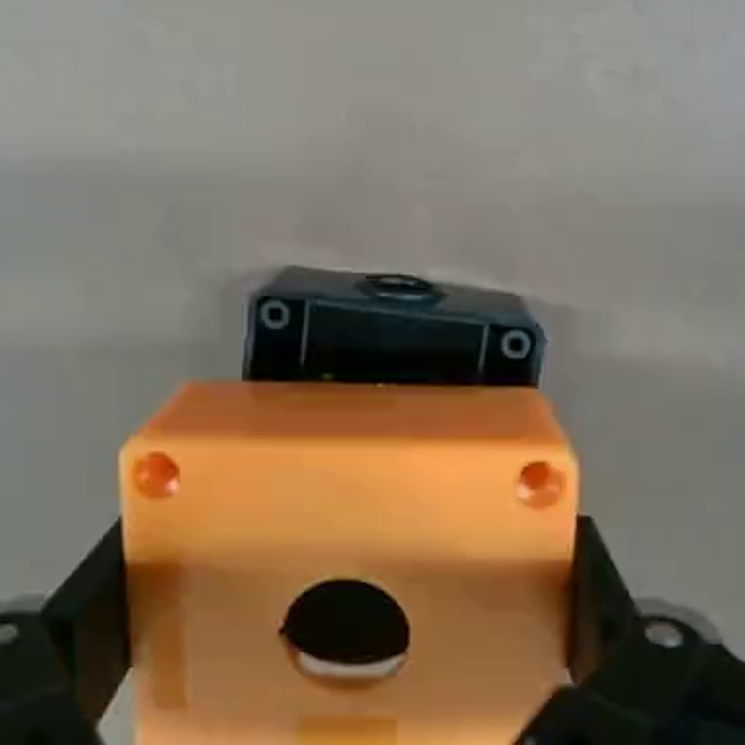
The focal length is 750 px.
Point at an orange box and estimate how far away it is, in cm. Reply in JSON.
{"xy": [266, 492], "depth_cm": 12.3}
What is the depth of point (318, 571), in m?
0.13
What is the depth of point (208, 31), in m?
0.19
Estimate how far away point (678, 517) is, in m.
0.22
